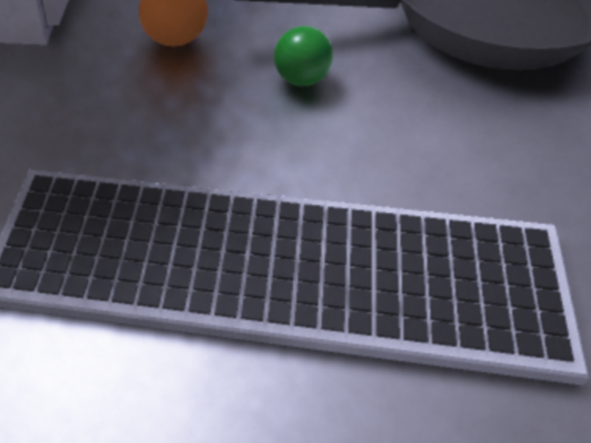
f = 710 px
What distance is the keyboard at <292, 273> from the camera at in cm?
I'd estimate 54.1 centimetres.

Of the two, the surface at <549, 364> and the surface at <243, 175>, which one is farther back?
That would be the surface at <243, 175>.

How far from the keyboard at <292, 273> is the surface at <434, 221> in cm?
Just about 12.4 centimetres.

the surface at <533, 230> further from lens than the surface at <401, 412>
Yes

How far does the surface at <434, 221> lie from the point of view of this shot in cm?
Close to 58.3 centimetres.

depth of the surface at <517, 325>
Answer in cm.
The camera is 53.1 centimetres from the surface at <517, 325>.

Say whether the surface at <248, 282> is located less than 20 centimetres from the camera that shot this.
No

